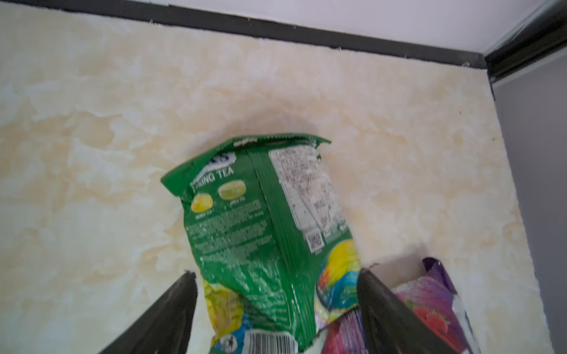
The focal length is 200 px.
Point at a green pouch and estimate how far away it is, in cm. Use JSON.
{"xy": [274, 250], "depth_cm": 12.8}
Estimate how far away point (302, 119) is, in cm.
19.4
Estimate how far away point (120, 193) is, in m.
0.15
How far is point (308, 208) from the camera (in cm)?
13.8
